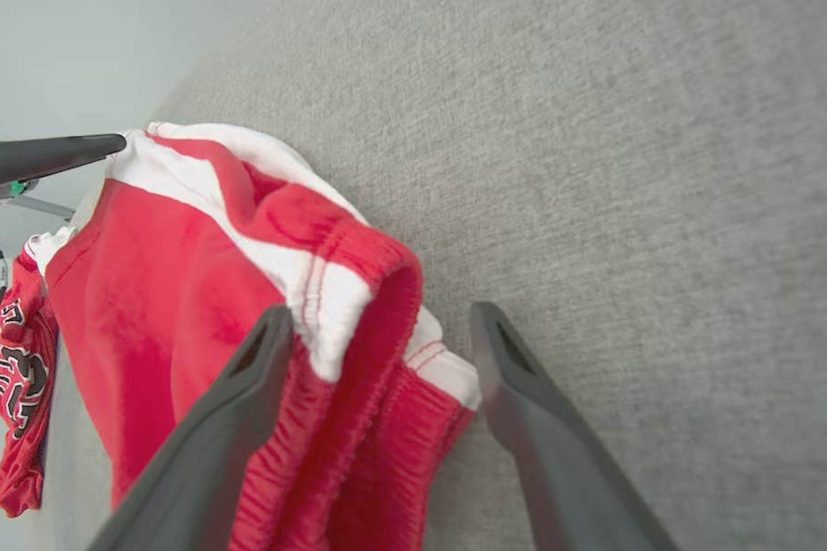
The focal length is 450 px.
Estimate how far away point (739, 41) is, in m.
0.09
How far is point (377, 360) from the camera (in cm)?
10.9
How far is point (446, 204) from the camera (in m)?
0.13
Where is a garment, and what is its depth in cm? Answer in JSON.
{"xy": [17, 343], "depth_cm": 41.8}
